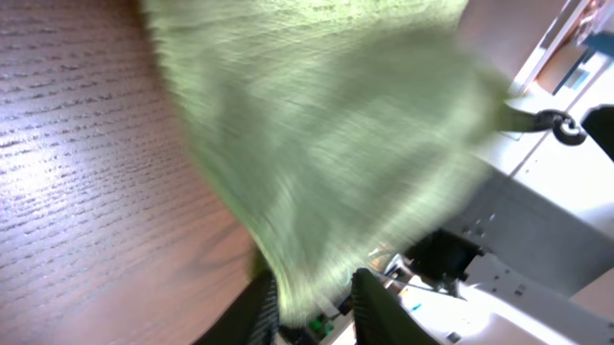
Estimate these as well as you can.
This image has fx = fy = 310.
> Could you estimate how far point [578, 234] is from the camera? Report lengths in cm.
278.3 centimeters
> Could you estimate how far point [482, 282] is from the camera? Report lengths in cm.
43.8 centimeters
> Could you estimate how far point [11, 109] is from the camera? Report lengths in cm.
9.2 centimeters
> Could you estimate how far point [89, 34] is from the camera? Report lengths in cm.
9.5 centimeters
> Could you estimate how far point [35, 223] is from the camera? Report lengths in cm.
11.7 centimeters
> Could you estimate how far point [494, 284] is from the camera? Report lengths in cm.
43.1 centimeters
